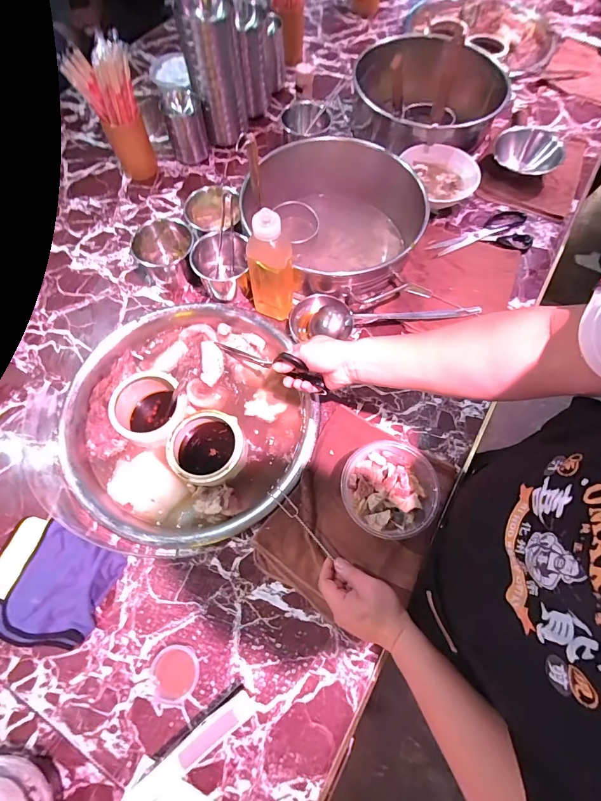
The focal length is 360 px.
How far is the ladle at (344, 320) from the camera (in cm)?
67.7
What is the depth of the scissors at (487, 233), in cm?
78.5
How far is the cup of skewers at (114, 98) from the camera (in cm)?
75.9
